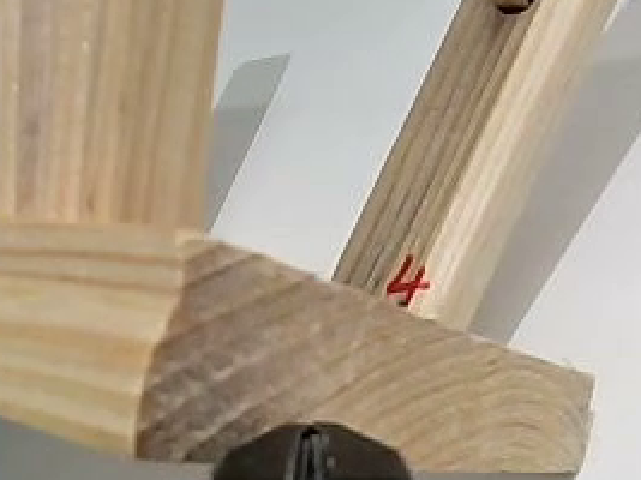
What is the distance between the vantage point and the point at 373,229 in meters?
0.195

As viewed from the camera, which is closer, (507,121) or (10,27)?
(10,27)

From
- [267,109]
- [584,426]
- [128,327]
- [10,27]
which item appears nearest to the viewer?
[128,327]

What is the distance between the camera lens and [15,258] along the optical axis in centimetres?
10.0

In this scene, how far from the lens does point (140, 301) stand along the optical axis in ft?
0.287

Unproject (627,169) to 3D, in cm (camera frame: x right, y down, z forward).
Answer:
(10.0, -2.2, 24.9)

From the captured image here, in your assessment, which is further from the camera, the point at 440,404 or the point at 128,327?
the point at 440,404

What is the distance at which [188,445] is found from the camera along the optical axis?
8.8 centimetres

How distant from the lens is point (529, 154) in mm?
182

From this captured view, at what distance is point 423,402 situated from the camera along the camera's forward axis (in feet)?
0.406

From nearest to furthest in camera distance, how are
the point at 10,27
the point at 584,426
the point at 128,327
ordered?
1. the point at 128,327
2. the point at 10,27
3. the point at 584,426

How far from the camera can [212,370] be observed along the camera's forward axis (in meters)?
0.091

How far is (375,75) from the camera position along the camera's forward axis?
37.8 centimetres

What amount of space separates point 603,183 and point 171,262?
195 millimetres

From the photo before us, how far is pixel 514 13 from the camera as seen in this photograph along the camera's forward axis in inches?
7.43

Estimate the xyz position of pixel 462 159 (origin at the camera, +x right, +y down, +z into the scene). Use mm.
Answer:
(34, -18, 182)

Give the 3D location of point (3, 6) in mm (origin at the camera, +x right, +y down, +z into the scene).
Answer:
(-43, -31, 109)

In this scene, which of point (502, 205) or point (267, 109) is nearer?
point (502, 205)

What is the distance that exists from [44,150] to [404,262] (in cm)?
9.8

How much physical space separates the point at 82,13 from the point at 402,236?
0.100 metres

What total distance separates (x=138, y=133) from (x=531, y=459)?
0.353 feet

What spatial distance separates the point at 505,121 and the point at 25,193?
0.114 metres

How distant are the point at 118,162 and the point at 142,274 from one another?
22 millimetres
